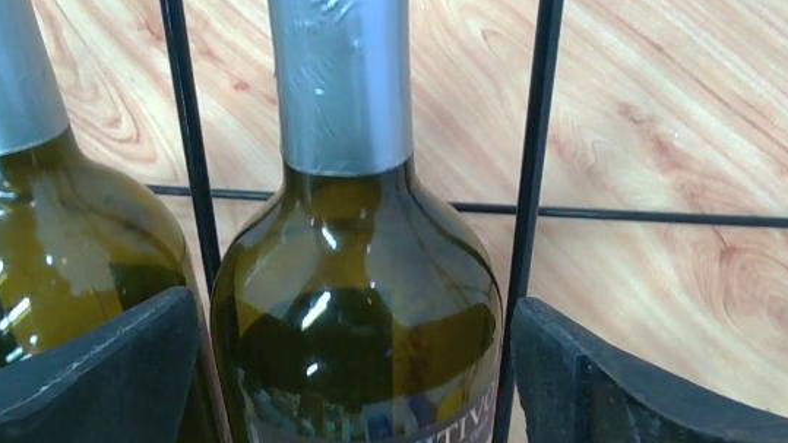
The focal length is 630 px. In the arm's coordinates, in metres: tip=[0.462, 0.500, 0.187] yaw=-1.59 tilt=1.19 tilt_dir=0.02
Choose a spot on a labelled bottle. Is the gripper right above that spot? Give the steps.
Labelled bottle: at (354, 297)
Where the gripper would land: (351, 304)
Offset right in the picture ~ 0.003 m
Offset up in the picture ~ -0.001 m
Picture right, in the arm's axes = (cos(yaw), sin(yaw)) = (cos(-1.59), sin(-1.59)) = (-0.019, -1.000)
Picture up, in the arm's axes = (-sin(yaw), cos(yaw)) = (1.000, -0.019)
Move = offset right * picture right + offset up * picture up = 0.003 * (-0.019, -1.000) + (-0.001) * (1.000, -0.019) = (-0.001, -0.003) m
Goal = tip + move = (0.462, 0.500) + (-0.001, -0.003) = (0.461, 0.497) m
Distance to move = sqrt((-0.001)**2 + (-0.003)**2) = 0.003 m
Lined up (within 0.02 m)? 0.003 < 0.02, so yes
